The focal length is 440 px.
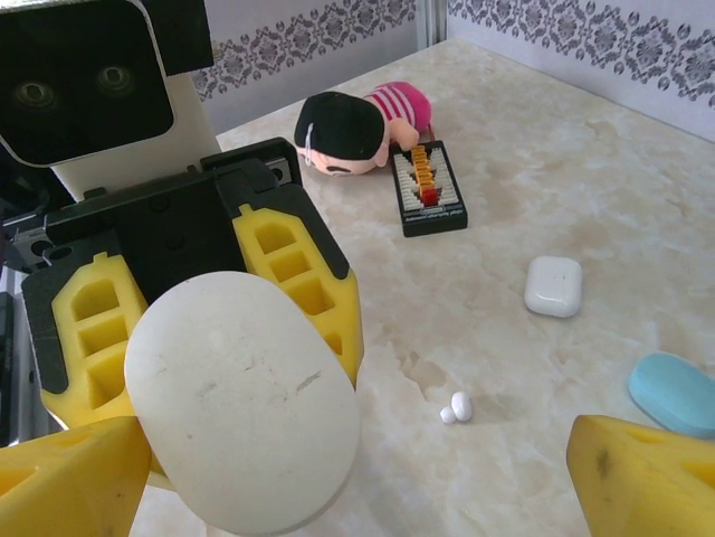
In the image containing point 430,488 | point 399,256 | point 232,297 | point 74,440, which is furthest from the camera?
point 399,256

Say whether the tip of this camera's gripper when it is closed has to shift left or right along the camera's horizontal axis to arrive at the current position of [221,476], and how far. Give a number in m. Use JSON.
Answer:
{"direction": "left", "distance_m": 0.026}

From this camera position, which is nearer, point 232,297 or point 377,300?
point 232,297

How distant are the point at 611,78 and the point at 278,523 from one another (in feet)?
2.142

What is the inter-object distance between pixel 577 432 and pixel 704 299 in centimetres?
36.0

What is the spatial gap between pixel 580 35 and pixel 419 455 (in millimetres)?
563

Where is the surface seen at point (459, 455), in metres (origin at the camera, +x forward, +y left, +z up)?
(0.310, -0.072, -0.129)

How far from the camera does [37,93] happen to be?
0.322 ft

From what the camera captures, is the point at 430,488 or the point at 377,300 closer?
the point at 430,488

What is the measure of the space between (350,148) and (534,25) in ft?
1.204

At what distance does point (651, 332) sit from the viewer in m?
0.348

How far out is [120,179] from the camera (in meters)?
0.145

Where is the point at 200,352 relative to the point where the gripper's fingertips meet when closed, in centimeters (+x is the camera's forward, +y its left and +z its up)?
(-0.2, 3.3, 1.9)

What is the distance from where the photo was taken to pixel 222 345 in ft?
0.303

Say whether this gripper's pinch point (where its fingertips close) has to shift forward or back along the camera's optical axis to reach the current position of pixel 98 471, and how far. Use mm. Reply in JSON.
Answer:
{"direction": "back", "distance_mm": 17}

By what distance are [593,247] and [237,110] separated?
1.901 ft

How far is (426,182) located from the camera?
0.478 meters

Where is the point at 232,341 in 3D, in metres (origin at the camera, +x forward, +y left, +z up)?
(0.093, 0.026, -0.014)

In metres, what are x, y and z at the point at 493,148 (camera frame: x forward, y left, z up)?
(0.543, -0.168, 0.155)

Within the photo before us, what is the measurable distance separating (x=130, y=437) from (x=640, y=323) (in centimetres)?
38.4

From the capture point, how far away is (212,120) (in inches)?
28.12

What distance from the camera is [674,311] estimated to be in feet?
1.171

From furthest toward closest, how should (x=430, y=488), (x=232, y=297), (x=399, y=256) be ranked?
(x=399, y=256)
(x=430, y=488)
(x=232, y=297)

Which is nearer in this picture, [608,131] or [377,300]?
[377,300]

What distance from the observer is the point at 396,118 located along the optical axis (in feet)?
1.728

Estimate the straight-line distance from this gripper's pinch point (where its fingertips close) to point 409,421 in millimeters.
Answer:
254

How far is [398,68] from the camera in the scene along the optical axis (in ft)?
2.396
